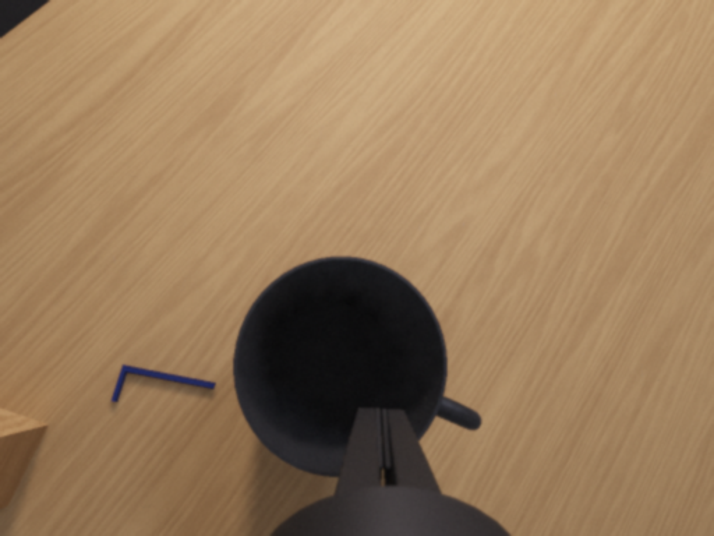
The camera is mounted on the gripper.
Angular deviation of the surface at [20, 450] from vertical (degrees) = 0
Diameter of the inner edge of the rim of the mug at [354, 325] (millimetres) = 91
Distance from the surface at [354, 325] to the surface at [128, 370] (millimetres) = 147
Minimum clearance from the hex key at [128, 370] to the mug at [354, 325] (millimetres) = 32
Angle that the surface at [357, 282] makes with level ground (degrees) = 87
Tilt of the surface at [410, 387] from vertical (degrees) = 3
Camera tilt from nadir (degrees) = 15
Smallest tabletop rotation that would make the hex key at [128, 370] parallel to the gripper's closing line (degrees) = 8
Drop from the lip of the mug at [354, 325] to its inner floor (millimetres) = 101
